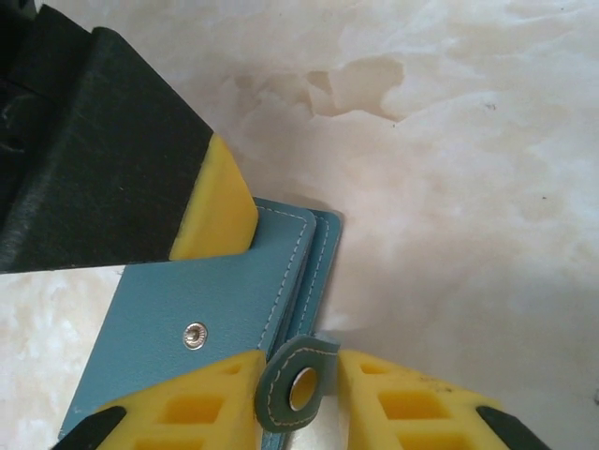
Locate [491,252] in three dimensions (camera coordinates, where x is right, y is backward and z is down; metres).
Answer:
(0.059, -0.113, 0.007)

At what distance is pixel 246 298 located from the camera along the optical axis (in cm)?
12.3

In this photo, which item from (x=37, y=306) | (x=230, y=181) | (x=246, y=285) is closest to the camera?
(x=230, y=181)

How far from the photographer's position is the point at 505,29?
12.8cm

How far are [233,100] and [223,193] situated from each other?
0.081 meters

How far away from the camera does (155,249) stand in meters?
0.088

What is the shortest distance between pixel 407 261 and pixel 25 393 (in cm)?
18.3

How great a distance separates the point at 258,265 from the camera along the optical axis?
4.96 inches

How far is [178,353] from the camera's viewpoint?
0.404ft

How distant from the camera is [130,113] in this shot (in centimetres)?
8.4

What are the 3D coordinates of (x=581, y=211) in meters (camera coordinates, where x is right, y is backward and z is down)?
(0.083, -0.107, -0.005)

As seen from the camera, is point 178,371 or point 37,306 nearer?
point 178,371

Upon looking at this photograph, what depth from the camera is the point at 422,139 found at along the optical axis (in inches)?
5.11

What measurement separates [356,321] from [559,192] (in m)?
0.074

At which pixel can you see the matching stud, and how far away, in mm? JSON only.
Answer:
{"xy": [195, 335], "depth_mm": 123}

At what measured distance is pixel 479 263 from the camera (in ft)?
0.373

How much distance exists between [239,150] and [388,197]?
0.224 feet

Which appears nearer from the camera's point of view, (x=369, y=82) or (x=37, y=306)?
(x=369, y=82)
